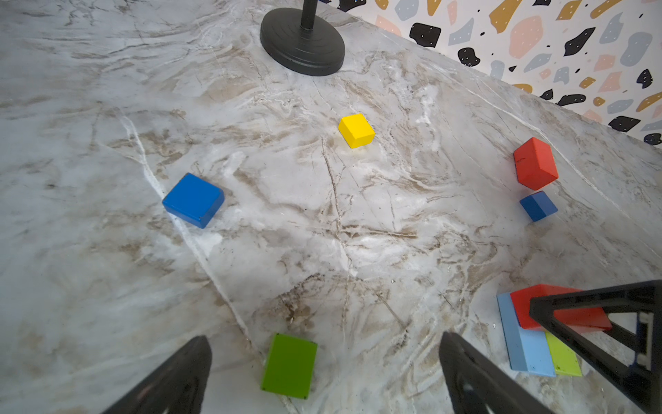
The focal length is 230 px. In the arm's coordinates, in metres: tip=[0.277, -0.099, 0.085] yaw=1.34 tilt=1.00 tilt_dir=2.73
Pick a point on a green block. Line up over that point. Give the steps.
Green block: pixel (290, 361)
Spot straight below the gripper: (296, 354)
Error right in the picture ≈ -0.003 m
Error up in the picture ≈ -0.004 m
Picture right, in the arm's axes = (cos(yaw), sin(yaw)) = (cos(1.34), sin(1.34)) = (0.229, 0.973)
Picture up, in the arm's axes = (-sin(yaw), cos(yaw)) = (-0.973, 0.229)
Move = error right × picture right + error up × picture up = -0.003 × (0.229, 0.973) + (-0.004) × (-0.973, 0.229) = (0.003, -0.004) m
New position = tip + move = (0.277, -0.099) + (0.003, -0.004) = (0.280, -0.103) m
Distance to move = √(0.003² + (-0.004)²) = 0.005 m
Already lined up (within 0.02 m)? 0.005 < 0.02, so yes
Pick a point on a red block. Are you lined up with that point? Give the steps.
Red block: pixel (534, 158)
Spot straight below the gripper: (296, 354)
Error right in the picture ≈ 0.304 m
Error up in the picture ≈ 0.212 m
Picture right, in the arm's axes = (cos(yaw), sin(yaw)) = (cos(1.34), sin(1.34)) = (0.229, 0.973)
Picture up, in the arm's axes = (-sin(yaw), cos(yaw)) = (-0.973, 0.229)
Move = error right × picture right + error up × picture up = 0.304 × (0.229, 0.973) + 0.212 × (-0.973, 0.229) = (-0.137, 0.344) m
New position = tip + move = (0.277, -0.099) + (-0.137, 0.344) = (0.140, 0.245) m
Distance to move = √((-0.137)² + 0.344²) = 0.370 m
Lined up (within 0.02 m)? 0.370 ≥ 0.02, so no
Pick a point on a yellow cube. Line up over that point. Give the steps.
Yellow cube: pixel (355, 128)
Spot straight below the gripper: (296, 354)
Error right in the picture ≈ 0.052 m
Error up in the picture ≈ 0.203 m
Picture right, in the arm's axes = (cos(yaw), sin(yaw)) = (cos(1.34), sin(1.34)) = (0.229, 0.973)
Picture up, in the arm's axes = (-sin(yaw), cos(yaw)) = (-0.973, 0.229)
Move = error right × picture right + error up × picture up = 0.052 × (0.229, 0.973) + 0.203 × (-0.973, 0.229) = (-0.186, 0.097) m
New position = tip + move = (0.277, -0.099) + (-0.186, 0.097) = (0.091, -0.002) m
Distance to move = √((-0.186)² + 0.097²) = 0.210 m
Already lined up (within 0.02 m)? 0.210 ≥ 0.02, so no
